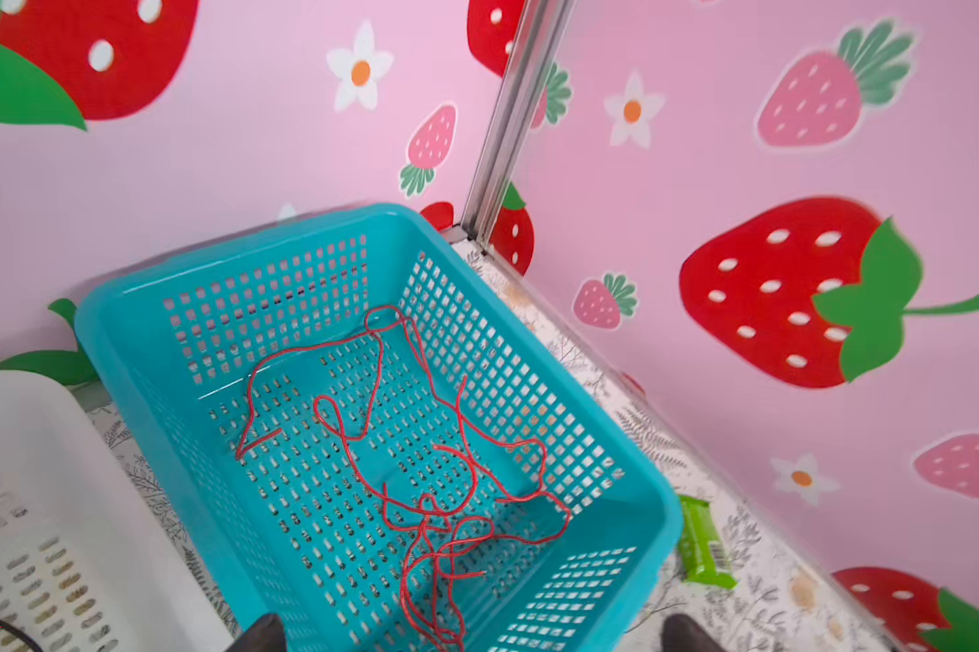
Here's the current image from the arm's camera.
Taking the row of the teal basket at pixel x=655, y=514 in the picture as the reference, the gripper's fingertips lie below it.
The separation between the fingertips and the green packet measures 0.391 meters.
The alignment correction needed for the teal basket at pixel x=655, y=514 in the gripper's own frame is 0.123 meters right and 0.140 meters down.
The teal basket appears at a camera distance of 0.321 meters.
